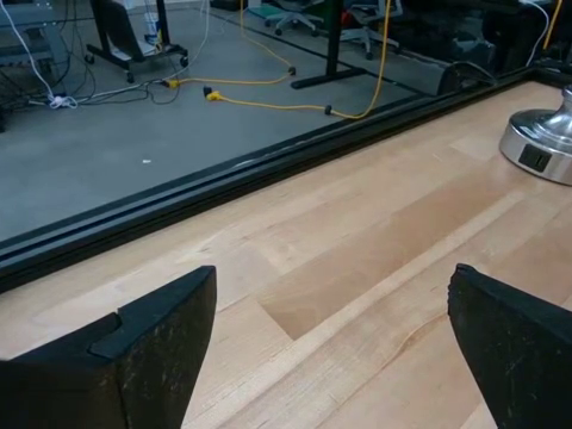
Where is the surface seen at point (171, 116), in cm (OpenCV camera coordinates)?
(-68.6, -58.7, 233.4)

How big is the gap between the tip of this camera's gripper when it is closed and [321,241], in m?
0.21

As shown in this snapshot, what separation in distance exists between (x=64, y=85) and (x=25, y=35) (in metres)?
0.37

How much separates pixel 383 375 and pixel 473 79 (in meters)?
0.53

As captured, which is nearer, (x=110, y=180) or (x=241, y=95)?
(x=110, y=180)

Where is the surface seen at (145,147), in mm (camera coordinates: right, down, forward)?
(-729, -351, 2038)

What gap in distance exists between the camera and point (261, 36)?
12.192 feet

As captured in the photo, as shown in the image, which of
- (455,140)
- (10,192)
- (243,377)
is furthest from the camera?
(10,192)

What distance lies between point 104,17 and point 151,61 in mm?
445

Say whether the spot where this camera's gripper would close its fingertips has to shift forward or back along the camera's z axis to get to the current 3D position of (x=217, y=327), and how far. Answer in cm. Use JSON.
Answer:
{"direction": "forward", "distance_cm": 14.2}

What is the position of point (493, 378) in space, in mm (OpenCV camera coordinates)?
(46, 36, 82)

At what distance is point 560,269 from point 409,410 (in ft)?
0.61

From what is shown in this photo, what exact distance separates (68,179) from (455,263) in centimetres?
187.7

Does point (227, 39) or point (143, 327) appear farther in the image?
point (227, 39)

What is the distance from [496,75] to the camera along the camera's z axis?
589mm

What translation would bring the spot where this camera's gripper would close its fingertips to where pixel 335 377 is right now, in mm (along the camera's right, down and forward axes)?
(16, 76, 117)

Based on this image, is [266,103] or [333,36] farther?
[333,36]

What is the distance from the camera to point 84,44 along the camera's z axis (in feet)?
9.83

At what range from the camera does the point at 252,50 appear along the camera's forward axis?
334.6cm

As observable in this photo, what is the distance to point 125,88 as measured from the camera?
2601mm

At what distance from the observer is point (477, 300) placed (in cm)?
8.8

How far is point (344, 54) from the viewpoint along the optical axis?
3420 mm

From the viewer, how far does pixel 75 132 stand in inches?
83.63

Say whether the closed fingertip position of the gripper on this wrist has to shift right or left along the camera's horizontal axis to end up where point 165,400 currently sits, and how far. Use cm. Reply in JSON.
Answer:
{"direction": "left", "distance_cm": 3.8}

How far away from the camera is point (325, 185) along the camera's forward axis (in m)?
0.38

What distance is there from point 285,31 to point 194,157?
2479mm

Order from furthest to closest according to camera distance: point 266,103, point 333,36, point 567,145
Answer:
point 333,36 → point 266,103 → point 567,145
